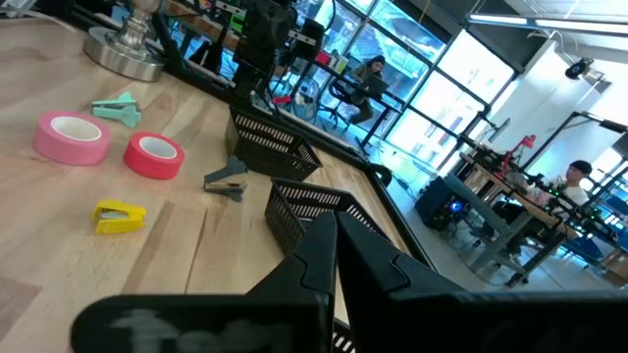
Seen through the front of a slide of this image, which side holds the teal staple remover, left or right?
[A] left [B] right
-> A
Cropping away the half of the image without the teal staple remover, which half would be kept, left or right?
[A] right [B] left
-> B
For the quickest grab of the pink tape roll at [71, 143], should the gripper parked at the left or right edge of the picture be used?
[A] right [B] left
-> B
